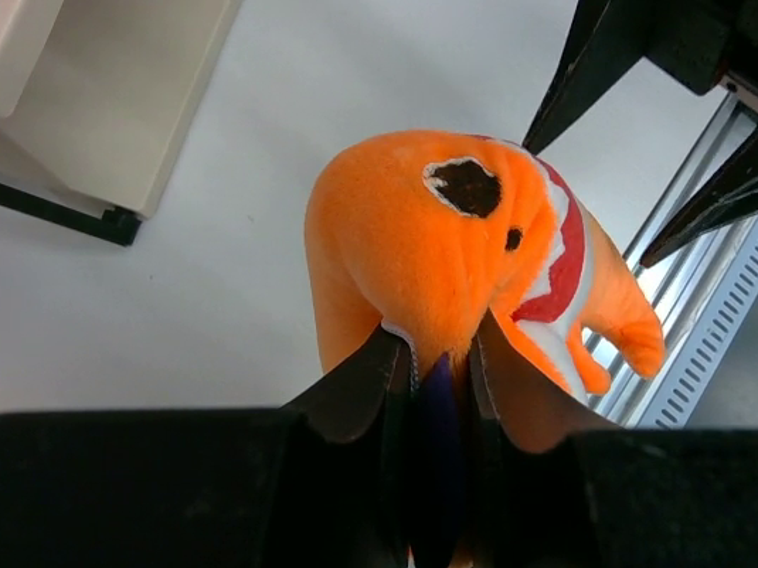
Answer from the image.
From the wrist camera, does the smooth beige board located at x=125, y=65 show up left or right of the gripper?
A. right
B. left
B
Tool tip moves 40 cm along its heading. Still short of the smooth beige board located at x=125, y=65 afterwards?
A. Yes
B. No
B
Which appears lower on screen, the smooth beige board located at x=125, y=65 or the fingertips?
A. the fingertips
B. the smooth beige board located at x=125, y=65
A
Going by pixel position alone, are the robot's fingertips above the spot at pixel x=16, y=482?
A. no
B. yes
B
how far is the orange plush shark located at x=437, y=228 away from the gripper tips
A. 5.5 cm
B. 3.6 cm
B
